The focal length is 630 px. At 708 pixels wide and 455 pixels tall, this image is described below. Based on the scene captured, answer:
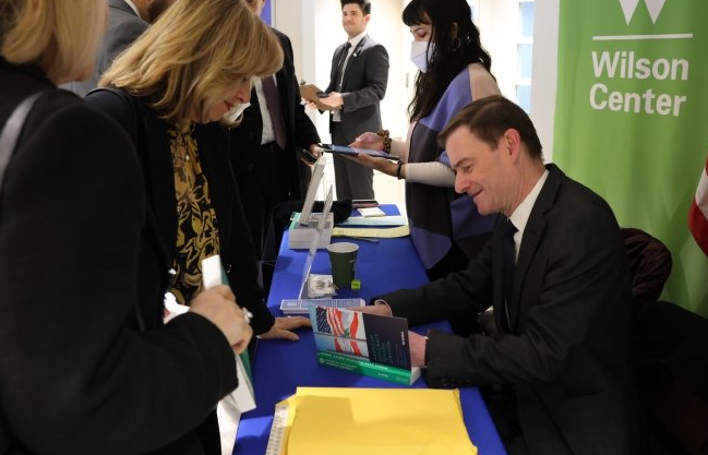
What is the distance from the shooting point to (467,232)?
236cm

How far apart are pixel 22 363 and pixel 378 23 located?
7712mm

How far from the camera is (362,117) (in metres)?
5.23

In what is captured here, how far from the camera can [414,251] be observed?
239 cm

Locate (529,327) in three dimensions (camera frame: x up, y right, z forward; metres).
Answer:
(-0.22, 0.38, 1.38)

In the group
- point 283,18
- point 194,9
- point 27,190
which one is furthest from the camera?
point 283,18

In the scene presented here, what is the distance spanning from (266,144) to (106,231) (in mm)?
2690

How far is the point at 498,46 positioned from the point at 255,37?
237 inches

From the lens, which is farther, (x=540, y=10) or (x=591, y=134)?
(x=540, y=10)

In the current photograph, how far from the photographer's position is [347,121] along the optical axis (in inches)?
205

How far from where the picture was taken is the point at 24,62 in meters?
0.63

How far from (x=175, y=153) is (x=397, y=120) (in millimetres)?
6942

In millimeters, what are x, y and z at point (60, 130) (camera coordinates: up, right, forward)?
(89, -268, 573)

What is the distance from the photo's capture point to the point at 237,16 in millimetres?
1352

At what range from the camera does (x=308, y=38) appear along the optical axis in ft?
21.9

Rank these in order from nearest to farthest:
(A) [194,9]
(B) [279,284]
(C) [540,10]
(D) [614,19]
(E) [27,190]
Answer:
1. (E) [27,190]
2. (A) [194,9]
3. (B) [279,284]
4. (D) [614,19]
5. (C) [540,10]

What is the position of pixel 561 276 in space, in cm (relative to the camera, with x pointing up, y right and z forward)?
(-10, 44, 136)

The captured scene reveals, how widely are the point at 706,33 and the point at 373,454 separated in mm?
1654

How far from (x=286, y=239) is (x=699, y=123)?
149 centimetres

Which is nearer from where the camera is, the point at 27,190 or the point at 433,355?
the point at 27,190

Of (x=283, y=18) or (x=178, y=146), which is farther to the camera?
(x=283, y=18)

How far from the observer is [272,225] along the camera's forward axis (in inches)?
109

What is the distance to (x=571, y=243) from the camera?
53.9 inches
